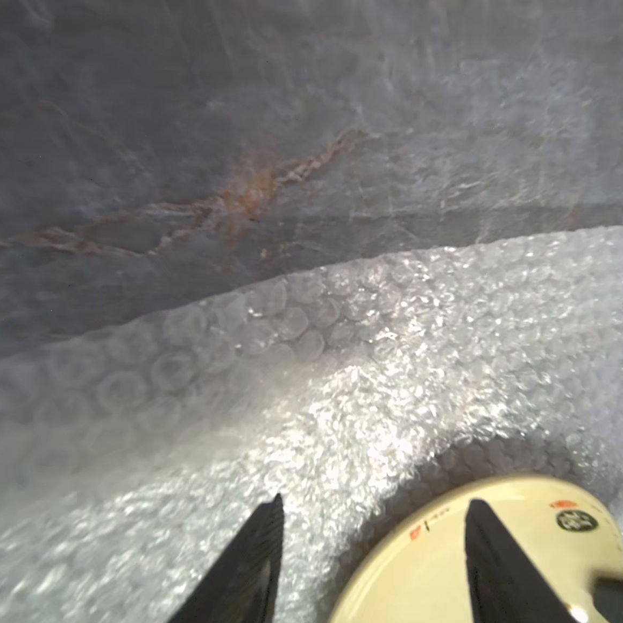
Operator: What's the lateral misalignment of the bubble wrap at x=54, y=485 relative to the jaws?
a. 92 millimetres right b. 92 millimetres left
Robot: b. 92 millimetres left
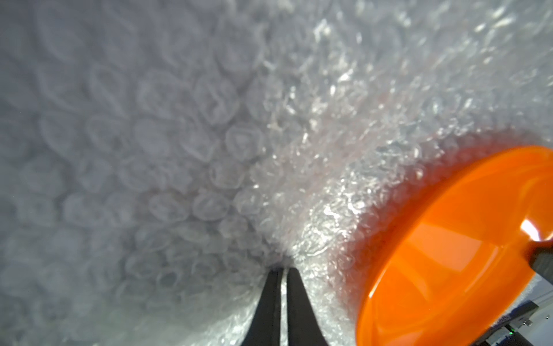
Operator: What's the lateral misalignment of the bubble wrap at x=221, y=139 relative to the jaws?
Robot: 18 millimetres left
